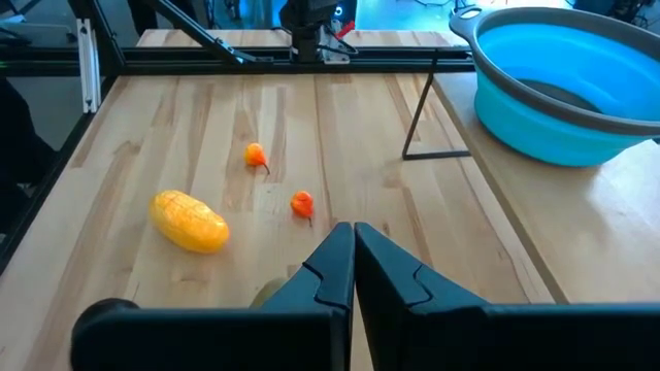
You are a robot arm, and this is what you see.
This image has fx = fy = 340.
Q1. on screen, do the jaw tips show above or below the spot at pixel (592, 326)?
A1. The jaw tips appear above the spot at pixel (592, 326) in the 2D image.

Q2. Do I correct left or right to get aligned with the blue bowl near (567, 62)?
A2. Right for the blue bowl near (567, 62).

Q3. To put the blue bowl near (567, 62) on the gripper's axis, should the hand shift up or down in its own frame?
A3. It's up in the gripper's frame.

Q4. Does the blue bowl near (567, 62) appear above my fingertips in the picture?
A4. Yes.

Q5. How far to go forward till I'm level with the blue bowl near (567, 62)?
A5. Approx. 0.296 m.

